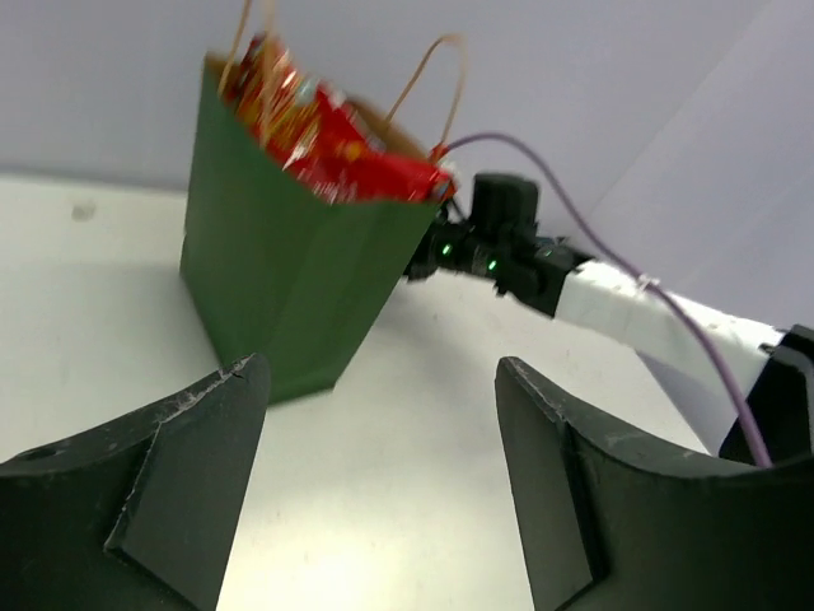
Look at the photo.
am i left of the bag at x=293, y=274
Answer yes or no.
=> no
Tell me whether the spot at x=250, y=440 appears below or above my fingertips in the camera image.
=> below
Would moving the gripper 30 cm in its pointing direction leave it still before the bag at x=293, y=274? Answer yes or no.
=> no
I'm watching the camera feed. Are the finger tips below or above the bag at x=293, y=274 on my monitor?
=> below
